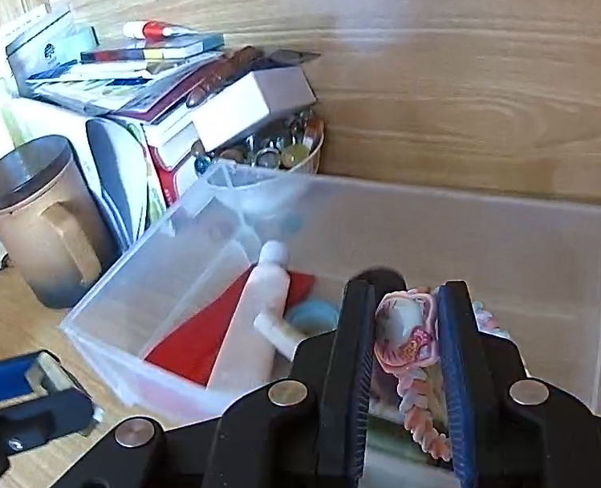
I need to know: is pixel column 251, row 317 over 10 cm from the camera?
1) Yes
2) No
1
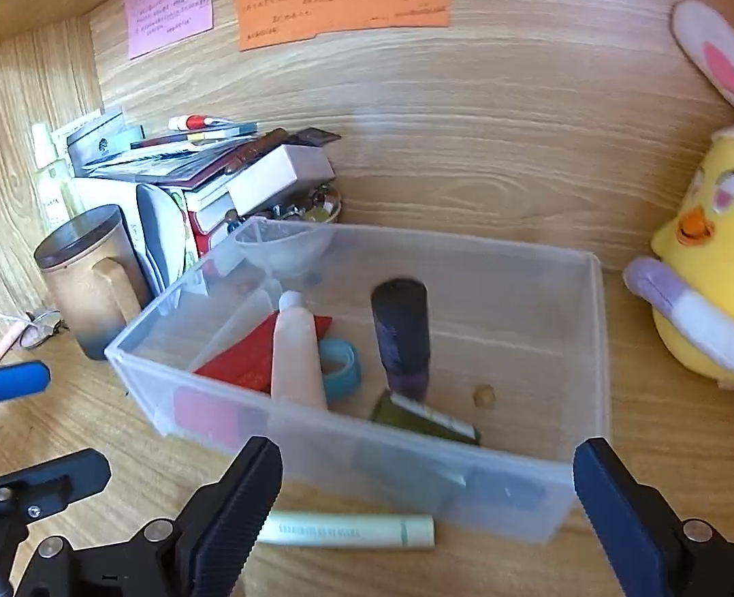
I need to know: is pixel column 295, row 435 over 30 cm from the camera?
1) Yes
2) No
2
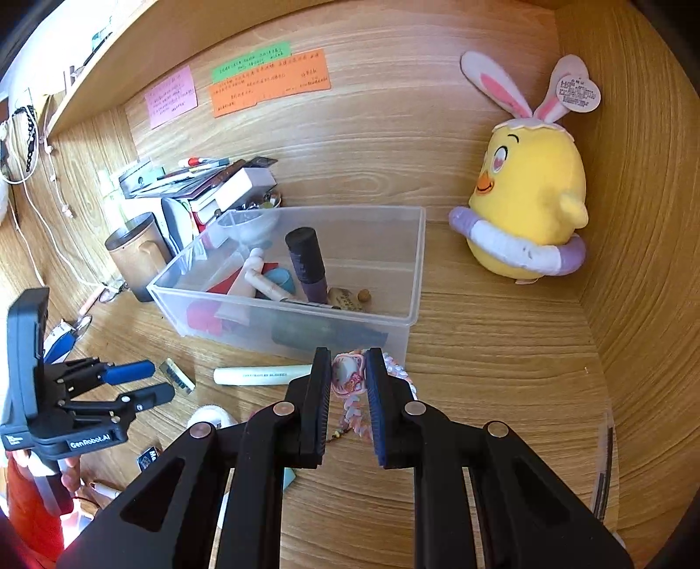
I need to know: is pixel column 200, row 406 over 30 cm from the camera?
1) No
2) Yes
1
